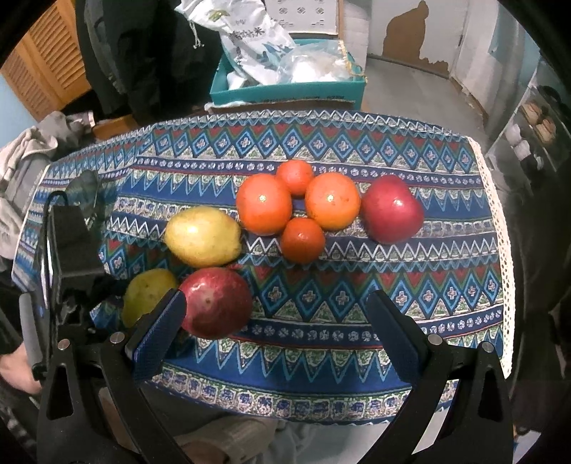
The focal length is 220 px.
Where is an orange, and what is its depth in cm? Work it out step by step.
Position in the image: (332, 195)
Edges: (311, 181), (354, 218)
Size in pixels = √((354 − 311)² + (218 − 181)²) = 57 px
Actual size ≈ 6.0 cm
Depth = focal length × actual size ÷ size in pixels = 220 × 6.0 ÷ 57 = 23.2 cm
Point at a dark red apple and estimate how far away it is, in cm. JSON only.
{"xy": [391, 215], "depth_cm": 19.3}
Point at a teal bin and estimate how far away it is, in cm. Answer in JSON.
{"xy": [349, 91], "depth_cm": 39.5}
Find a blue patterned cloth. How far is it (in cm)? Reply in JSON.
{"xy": [308, 358], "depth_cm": 18.9}
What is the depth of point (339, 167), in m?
0.284
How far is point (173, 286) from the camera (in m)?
0.206
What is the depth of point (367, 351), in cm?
18.7
